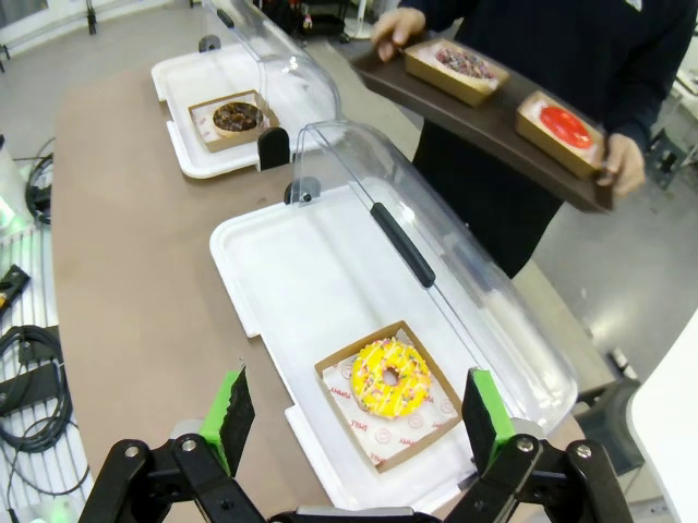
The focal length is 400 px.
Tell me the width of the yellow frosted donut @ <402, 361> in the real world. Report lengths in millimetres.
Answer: 90 millimetres
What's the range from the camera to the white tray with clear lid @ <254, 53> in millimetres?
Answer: 525 millimetres
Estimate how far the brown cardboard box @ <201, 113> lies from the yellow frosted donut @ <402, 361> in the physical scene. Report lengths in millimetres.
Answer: 579 millimetres
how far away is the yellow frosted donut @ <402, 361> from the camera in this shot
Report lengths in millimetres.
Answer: 451 millimetres
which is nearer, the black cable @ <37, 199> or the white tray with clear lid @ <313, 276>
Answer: The white tray with clear lid
